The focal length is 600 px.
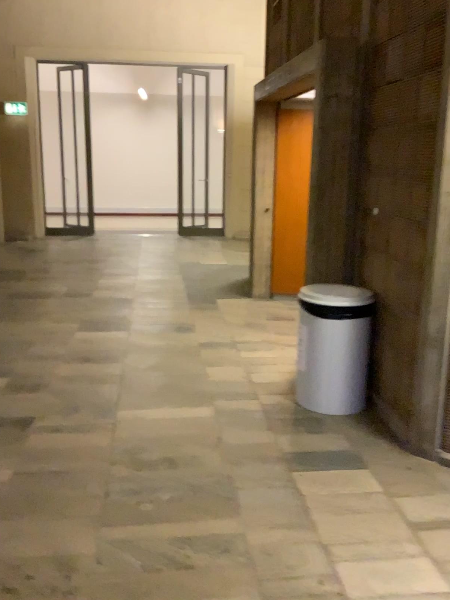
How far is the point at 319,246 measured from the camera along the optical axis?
157 inches

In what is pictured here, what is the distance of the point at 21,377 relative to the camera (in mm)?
4119

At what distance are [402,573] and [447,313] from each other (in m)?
1.23

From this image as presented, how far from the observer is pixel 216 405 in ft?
12.3

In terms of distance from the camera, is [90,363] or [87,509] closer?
[87,509]

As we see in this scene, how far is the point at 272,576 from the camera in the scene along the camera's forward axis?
2.26 m

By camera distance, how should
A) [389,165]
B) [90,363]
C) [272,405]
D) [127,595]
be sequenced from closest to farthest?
[127,595]
[389,165]
[272,405]
[90,363]

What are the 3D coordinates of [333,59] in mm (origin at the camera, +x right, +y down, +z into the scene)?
(689, -1525, 3739)

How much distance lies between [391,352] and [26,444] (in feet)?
6.82

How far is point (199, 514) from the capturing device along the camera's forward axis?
2631mm

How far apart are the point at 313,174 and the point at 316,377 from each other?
4.34 feet

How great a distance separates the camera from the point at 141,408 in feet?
12.1

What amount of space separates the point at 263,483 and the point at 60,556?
38.8 inches

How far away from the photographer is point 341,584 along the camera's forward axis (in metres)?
2.22

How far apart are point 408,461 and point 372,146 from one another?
191 cm

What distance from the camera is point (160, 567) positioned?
90.3 inches

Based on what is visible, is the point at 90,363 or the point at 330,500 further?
the point at 90,363

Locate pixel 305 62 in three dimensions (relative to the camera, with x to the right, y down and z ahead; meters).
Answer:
(0.58, -1.70, 4.21)

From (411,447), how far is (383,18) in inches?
98.5

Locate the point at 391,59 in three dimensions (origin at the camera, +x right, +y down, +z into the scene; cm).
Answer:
(97, -140, 342)

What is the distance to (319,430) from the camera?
3.45 m

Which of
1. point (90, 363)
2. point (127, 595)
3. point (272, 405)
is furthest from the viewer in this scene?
point (90, 363)
